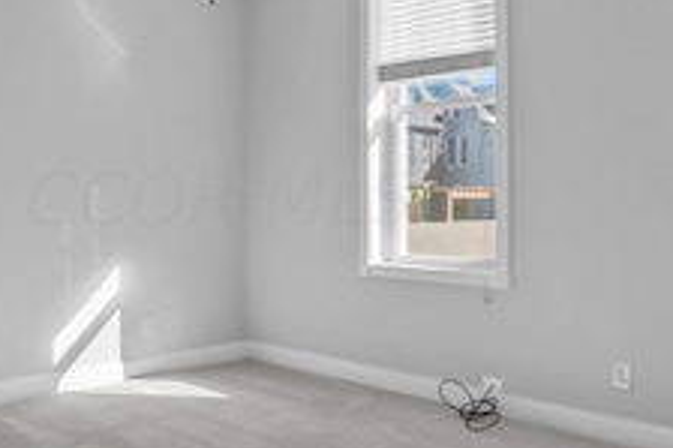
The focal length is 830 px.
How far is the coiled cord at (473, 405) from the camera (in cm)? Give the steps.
Edge pixels: (440, 401), (500, 401)
Actual span ≈ 31.2 cm
Span in pixels = 500 - 440 = 60 px
Depth = focal length × actual span / span in pixels = 830 × 31.2 / 60 = 431.6 cm
